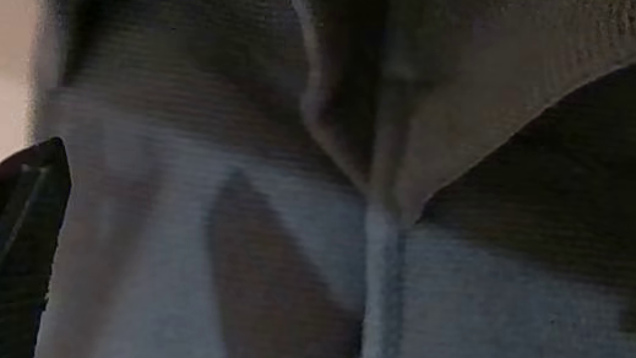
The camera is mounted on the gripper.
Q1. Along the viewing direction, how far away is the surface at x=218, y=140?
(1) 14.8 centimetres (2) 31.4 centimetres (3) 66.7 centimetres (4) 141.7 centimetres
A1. (1)

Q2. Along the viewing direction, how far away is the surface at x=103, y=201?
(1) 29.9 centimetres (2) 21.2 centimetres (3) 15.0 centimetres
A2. (3)

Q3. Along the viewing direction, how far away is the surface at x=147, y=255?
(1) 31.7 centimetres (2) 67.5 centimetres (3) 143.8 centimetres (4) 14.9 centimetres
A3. (4)

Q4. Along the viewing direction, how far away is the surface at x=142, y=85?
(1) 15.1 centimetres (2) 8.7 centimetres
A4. (1)

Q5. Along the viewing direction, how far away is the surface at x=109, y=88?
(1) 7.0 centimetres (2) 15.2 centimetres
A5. (2)

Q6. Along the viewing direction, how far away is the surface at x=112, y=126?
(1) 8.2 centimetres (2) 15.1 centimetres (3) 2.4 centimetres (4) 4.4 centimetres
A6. (2)

